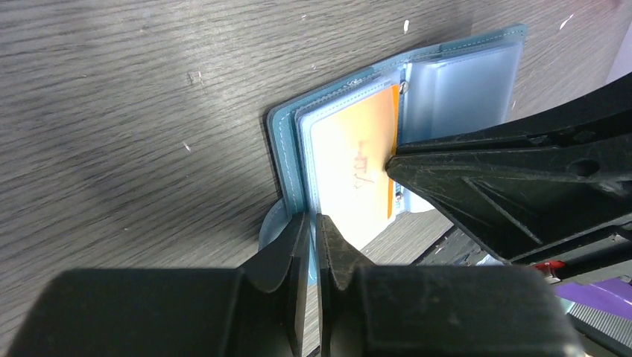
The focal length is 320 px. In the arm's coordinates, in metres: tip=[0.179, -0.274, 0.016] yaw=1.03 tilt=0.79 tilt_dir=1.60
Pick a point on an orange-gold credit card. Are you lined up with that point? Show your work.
Orange-gold credit card: at (354, 135)
Going straight down, the gripper lands at: (299, 212)
Gap right in the image ≈ 0.023 m
Gap up in the image ≈ 0.037 m
Image right, in the arm's axes = (cos(yaw), sin(yaw)) = (cos(1.03), sin(1.03)) = (0.515, 0.857)
Image up, in the arm's axes = (-sin(yaw), cos(yaw)) = (-0.857, 0.515)
Move = gap right * image right + gap up * image up = 0.023 * (0.515, 0.857) + 0.037 * (-0.857, 0.515) = (-0.020, 0.039) m
Goal = tip + move = (0.179, -0.274) + (-0.020, 0.039) = (0.159, -0.235) m
Length of the move = sqrt((-0.020)^2 + 0.039^2) = 0.044 m
Lined up (within 0.02 m)? 0.044 >= 0.02, so no
